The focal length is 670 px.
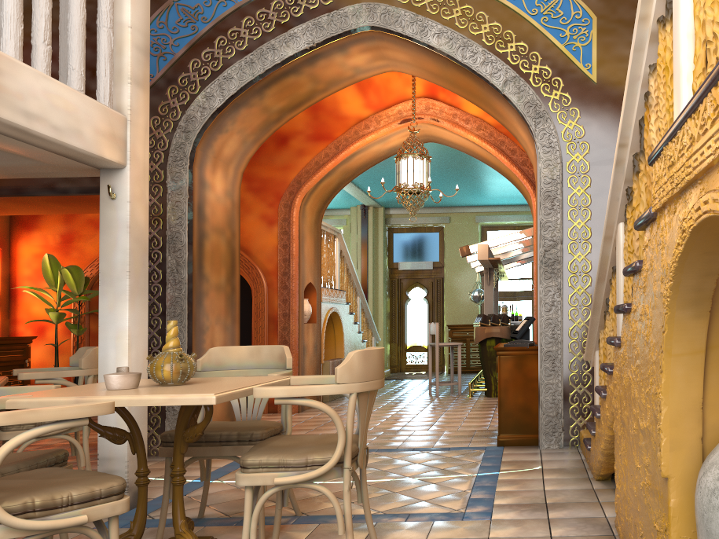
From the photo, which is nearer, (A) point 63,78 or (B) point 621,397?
(B) point 621,397

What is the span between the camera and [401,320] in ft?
60.3

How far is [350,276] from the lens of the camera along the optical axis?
45.9 feet

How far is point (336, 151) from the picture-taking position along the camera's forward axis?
1068 cm

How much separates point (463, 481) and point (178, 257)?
3.88 metres

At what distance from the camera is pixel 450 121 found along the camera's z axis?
10243 millimetres

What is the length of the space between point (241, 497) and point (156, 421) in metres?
2.46

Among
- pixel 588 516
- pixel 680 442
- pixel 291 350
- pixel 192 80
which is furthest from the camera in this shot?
pixel 291 350

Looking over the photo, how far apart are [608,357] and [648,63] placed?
93.5 inches

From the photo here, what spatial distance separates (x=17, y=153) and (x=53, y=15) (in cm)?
367

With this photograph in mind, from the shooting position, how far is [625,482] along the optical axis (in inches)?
133

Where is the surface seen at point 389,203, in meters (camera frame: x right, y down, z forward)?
(0.76, -1.70, 17.68)

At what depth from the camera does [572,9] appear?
6.82 metres

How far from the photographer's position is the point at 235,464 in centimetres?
673

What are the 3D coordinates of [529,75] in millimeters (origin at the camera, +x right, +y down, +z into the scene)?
(1711, -2025, 6895)

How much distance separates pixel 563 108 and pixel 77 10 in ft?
13.8

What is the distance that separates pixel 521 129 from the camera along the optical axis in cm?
730

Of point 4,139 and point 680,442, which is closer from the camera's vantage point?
point 680,442

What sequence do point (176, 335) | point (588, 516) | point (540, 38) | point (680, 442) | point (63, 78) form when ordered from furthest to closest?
1. point (540, 38)
2. point (63, 78)
3. point (588, 516)
4. point (176, 335)
5. point (680, 442)

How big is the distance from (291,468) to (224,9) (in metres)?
5.78

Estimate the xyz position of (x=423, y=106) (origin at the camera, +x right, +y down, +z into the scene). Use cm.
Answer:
(92, -244, 1025)

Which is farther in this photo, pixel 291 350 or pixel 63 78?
pixel 291 350

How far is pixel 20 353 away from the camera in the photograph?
11.0m
